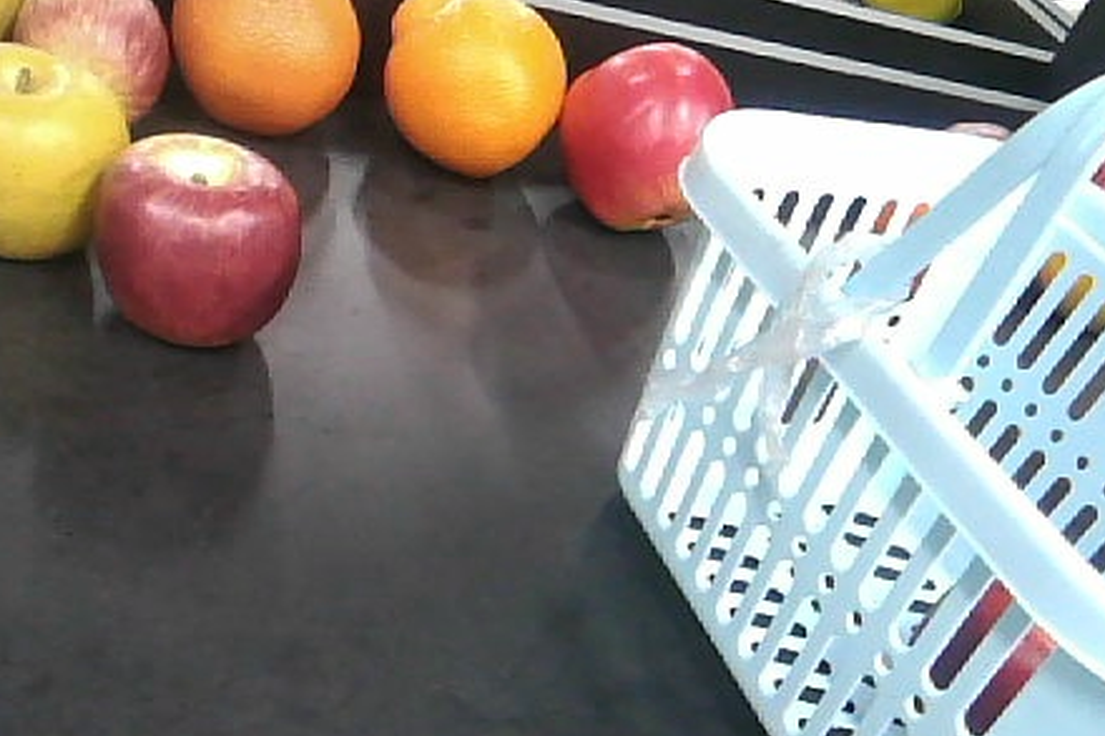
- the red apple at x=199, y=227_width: 0.077 m
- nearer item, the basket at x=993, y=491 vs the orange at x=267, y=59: the basket
